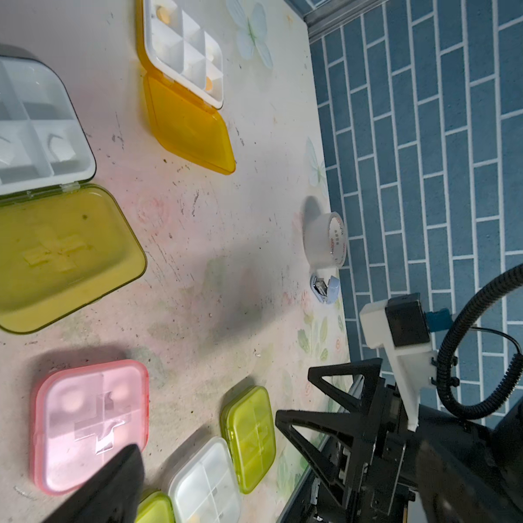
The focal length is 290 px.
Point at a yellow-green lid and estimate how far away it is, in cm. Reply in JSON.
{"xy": [247, 423], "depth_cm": 32.9}
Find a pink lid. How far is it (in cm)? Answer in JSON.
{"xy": [90, 402], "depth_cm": 19.6}
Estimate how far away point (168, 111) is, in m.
0.27
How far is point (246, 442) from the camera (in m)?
0.32
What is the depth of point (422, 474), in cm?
8.7
